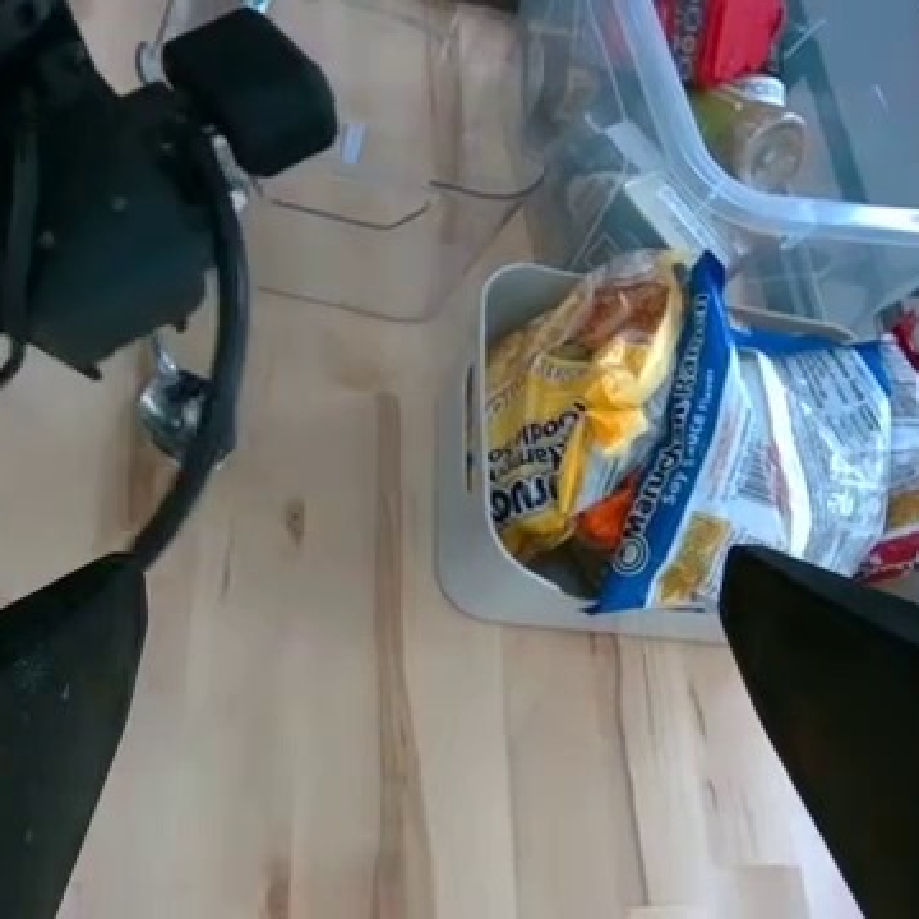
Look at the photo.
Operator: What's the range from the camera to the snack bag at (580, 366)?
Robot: 30.9 centimetres
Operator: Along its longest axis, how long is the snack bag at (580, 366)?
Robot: 11.6 centimetres
